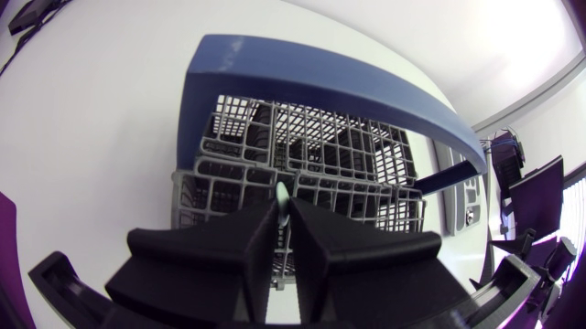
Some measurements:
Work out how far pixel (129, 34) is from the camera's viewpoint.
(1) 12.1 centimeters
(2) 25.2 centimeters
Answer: (2) 25.2 centimeters
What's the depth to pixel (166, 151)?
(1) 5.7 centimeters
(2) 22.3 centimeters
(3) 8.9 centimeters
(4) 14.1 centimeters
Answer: (2) 22.3 centimeters
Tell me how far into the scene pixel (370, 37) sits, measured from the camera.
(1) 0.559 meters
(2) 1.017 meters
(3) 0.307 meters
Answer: (1) 0.559 meters
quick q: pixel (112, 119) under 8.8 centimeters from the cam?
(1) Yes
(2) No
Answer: (2) No
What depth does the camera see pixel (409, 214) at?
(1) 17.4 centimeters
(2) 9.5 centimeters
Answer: (1) 17.4 centimeters
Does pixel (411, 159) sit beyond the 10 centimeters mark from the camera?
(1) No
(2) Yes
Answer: (2) Yes
